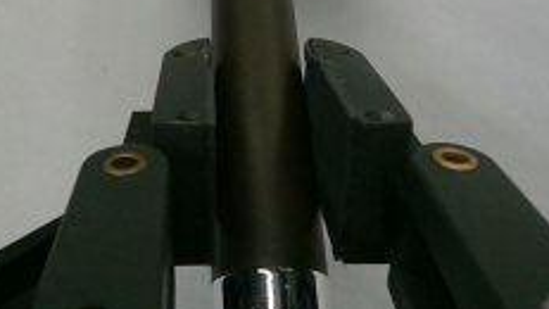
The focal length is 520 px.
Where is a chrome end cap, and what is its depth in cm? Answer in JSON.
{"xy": [267, 303], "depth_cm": 7.1}
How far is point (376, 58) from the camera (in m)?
0.158
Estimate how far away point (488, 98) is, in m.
0.144
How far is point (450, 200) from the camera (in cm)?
6.1
